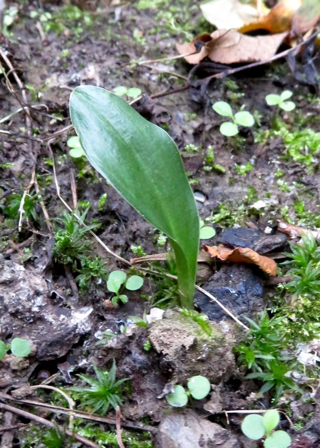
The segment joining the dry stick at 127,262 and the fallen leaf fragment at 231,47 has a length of 13.7 centimetres.
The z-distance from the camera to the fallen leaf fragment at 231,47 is 29.7 centimetres.
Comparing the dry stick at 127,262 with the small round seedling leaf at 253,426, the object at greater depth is the dry stick.
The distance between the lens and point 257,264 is 22.5 centimetres.
